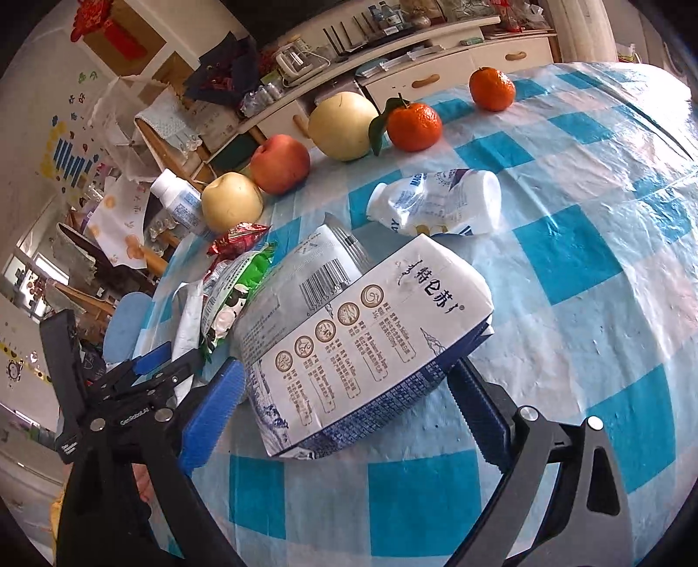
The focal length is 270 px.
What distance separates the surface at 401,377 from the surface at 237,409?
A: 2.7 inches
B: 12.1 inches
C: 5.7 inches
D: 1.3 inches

C: 5.7 inches

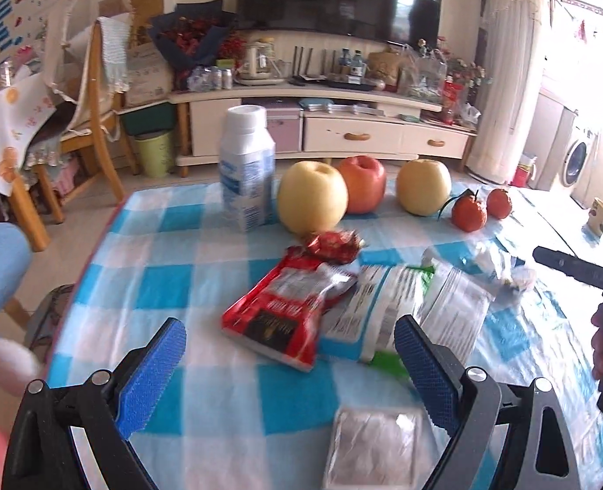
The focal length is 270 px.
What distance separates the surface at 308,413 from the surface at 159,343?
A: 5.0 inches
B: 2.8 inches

A: 5.0 inches

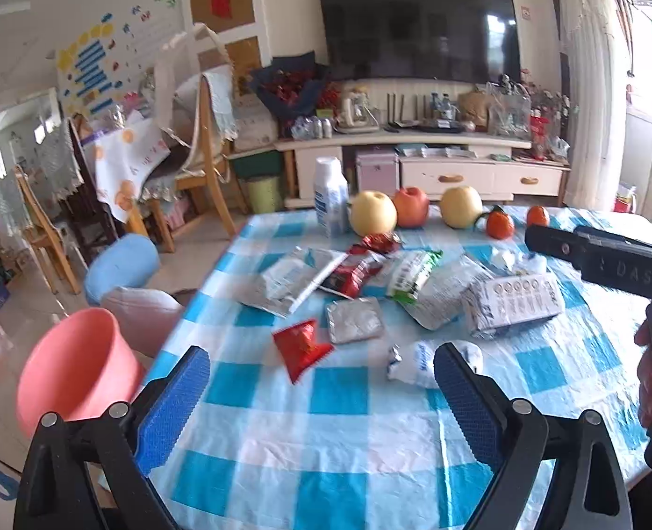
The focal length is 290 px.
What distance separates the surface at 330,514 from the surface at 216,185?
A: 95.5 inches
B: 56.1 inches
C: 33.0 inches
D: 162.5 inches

B: 56.1 inches

